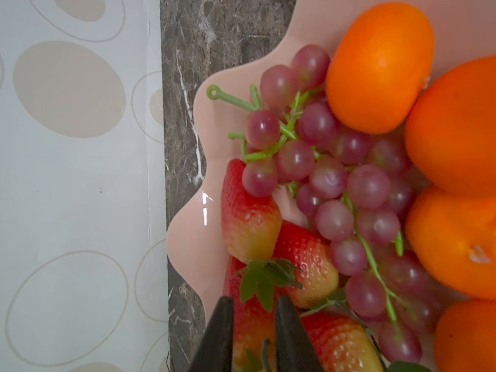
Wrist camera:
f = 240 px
- Which way in the onboard image, up or down, gets the tool pointing at the pink fruit bowl seen at (x=495, y=5)?
- Up
- Sideways distance, fingertips to the pink fruit bowl seen at (x=495, y=5) in cm?
- 7.9 centimeters right
- The strawberry seen at (x=251, y=215) — how much sideways and how much up or down to line up in cm?
- 0.0 centimeters left, 1.6 centimeters up
- Robot, is the oval yellow-orange fruit seen at (x=381, y=62) under 20 centimeters from your finger tips?
- Yes
- How far does the arm still need to advance before the fingertips are even with the pink fruit bowl seen at (x=495, y=5) in cm?
- Around 2.8 centimeters
- How far ahead, along the approach direction, is the strawberry seen at (x=251, y=215) from the gripper fingers in cm?
- Around 3.6 centimeters
